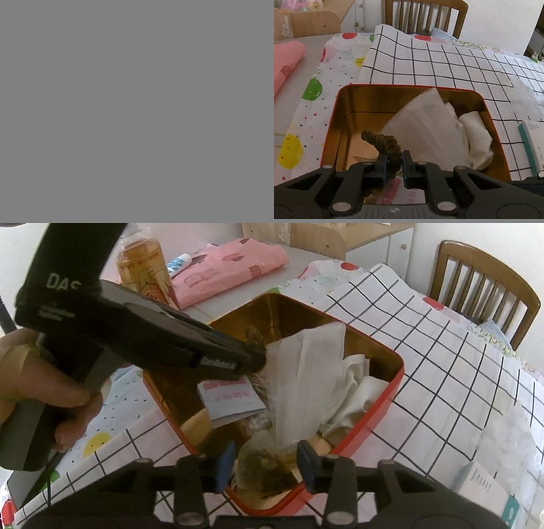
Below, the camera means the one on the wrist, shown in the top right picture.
estimated depth of the red tin near column 495, row 133 (centimeters)	19.0
point column 324, row 53 depth (from camera) (centimeters)	33.9
point column 486, row 97 distance to camera (centimeters)	32.2
